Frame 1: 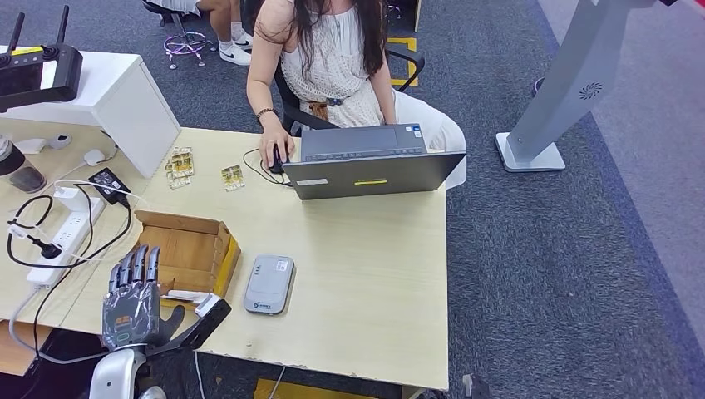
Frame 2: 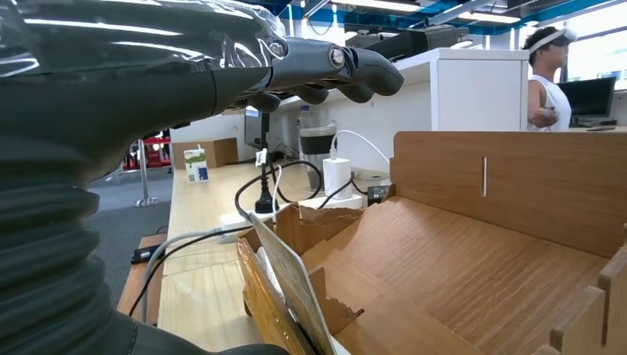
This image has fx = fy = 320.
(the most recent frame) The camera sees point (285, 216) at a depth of 24.0 cm.
